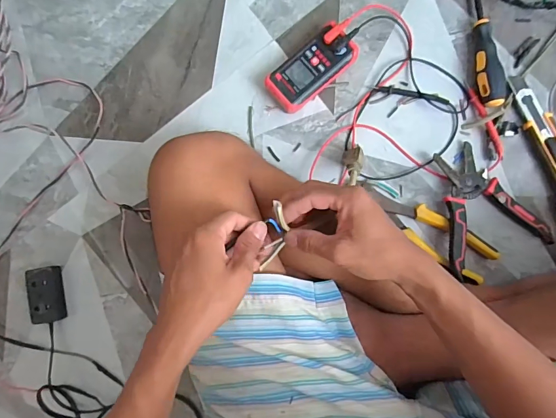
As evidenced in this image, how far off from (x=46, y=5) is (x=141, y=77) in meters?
0.199

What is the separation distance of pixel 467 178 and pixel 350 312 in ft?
0.750

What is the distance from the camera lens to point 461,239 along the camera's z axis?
0.470 m

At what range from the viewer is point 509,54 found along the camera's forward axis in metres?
0.507

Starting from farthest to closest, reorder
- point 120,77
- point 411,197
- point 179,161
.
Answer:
point 120,77
point 411,197
point 179,161

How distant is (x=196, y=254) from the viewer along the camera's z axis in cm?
31.2

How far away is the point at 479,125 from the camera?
503 mm

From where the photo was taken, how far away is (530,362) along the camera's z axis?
30.4cm

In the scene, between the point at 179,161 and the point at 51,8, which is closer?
the point at 179,161

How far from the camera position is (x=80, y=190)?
0.560 metres

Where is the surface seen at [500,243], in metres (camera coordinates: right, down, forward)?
(0.279, 0.045, 0.491)

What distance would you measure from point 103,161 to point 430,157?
0.453m

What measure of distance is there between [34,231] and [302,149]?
41.6 cm

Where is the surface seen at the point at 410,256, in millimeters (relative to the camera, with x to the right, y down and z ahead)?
(114, 41, 335)

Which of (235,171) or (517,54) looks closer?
(235,171)

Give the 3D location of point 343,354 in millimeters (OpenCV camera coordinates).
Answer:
(69, 155, 405)

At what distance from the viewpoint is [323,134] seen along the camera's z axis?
0.531 meters

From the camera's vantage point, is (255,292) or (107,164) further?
(107,164)

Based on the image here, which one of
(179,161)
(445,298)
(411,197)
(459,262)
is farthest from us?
(411,197)

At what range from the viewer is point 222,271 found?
31.0cm

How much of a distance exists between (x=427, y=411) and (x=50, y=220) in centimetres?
55.5

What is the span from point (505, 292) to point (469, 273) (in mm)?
43

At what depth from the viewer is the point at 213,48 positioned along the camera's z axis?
555 mm
